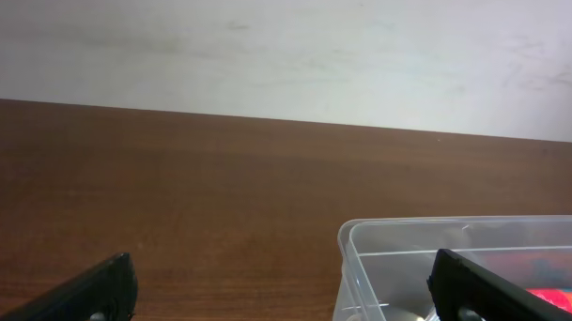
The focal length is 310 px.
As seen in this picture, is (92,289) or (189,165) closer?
(92,289)

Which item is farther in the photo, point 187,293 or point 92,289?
point 187,293

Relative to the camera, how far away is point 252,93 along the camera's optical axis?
1.972ft

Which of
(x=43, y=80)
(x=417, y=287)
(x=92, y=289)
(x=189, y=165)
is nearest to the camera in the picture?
(x=92, y=289)

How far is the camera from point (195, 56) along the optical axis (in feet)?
1.842

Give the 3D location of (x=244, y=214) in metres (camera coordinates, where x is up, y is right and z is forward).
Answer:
(-0.065, -0.050, 0.367)

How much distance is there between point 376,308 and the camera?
0.166 meters

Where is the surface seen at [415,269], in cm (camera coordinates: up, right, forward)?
(-9.9, 11.7, 27.4)

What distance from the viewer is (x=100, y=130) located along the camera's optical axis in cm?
50.6

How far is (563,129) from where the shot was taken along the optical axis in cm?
67.4

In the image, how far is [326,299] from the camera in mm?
279

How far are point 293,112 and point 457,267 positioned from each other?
1.831 ft

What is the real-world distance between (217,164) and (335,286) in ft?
0.822

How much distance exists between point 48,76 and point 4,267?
1.401ft

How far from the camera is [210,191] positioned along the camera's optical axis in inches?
15.76

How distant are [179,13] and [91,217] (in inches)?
14.64

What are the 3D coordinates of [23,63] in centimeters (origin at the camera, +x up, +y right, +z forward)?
(17.6, -47.5, 54.7)

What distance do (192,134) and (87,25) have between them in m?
0.263

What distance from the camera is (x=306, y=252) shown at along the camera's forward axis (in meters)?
0.327

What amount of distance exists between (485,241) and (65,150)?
540 mm

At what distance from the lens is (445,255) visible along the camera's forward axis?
3.47 inches

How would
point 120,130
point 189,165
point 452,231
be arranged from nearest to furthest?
point 452,231 < point 189,165 < point 120,130
